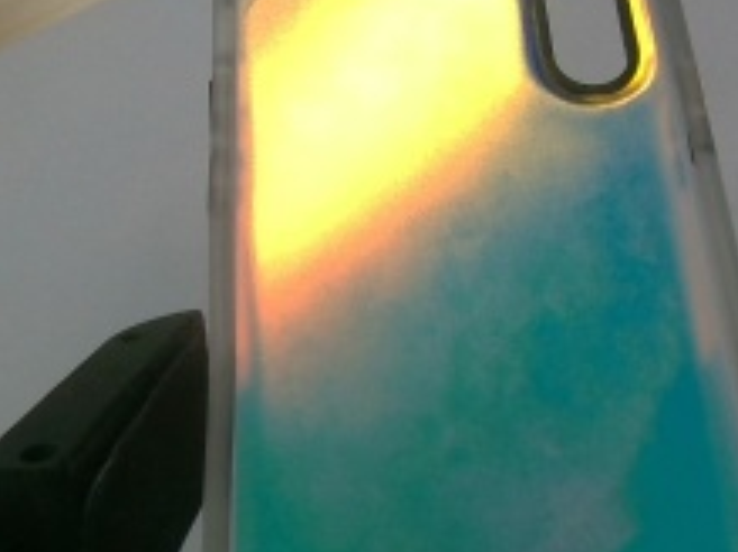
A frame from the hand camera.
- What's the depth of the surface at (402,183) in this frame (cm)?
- It's 9.3 centimeters away.
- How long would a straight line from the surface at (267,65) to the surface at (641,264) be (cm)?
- Estimated: 5.4 centimeters.
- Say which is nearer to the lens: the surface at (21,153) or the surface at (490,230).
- The surface at (490,230), by the look of it.
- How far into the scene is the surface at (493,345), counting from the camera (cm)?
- That's 8.5 centimeters.
